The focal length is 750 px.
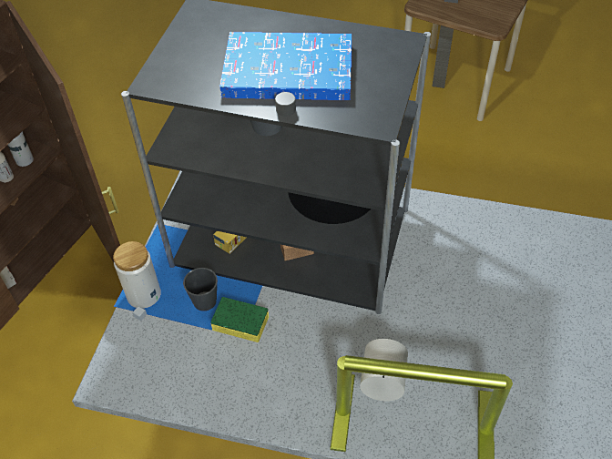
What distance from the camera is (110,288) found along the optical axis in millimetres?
2801

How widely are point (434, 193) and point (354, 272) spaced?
1.039 feet

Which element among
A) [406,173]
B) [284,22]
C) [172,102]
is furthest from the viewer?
[406,173]

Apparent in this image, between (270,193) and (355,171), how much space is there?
0.845 feet

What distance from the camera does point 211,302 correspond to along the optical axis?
1.605 metres

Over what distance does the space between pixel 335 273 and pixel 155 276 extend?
393 mm

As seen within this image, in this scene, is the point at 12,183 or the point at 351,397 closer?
the point at 351,397

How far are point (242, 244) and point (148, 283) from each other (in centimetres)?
25.0

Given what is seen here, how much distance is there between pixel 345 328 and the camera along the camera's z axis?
1.590m

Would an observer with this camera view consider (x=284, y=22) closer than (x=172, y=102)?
No

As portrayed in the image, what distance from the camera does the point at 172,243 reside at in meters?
1.741

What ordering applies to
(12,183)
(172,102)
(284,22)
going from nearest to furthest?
1. (172,102)
2. (284,22)
3. (12,183)

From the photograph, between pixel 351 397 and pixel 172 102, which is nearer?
pixel 172 102

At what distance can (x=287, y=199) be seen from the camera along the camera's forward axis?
1.585 metres

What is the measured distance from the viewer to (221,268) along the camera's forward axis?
1683 millimetres

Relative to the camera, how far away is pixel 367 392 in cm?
137.8

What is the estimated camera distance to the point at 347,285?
1.646 meters

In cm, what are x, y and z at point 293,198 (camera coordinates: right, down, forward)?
(-2.5, -6.5, 154.6)

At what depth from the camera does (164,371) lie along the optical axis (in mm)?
1536

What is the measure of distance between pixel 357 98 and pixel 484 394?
2.097 feet

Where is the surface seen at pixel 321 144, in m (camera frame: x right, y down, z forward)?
(0.029, -0.165, 1.452)

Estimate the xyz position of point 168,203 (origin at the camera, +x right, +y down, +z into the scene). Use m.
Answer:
(-0.292, -0.055, 1.586)

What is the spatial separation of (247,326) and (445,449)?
46.5 centimetres
